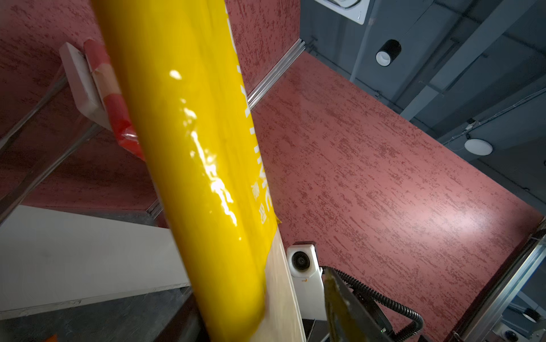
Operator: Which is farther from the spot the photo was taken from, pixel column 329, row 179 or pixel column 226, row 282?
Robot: pixel column 329, row 179
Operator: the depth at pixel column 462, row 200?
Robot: approximately 65.1 centimeters
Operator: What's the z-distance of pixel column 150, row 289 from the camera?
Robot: approximately 43.7 centimeters
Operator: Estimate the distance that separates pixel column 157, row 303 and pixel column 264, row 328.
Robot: approximately 58.5 centimeters
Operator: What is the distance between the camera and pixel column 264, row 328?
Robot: approximately 7.0 centimeters
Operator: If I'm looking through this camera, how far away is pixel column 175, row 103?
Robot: approximately 4.9 centimeters
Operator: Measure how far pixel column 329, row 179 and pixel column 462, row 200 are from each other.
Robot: approximately 44.1 centimeters
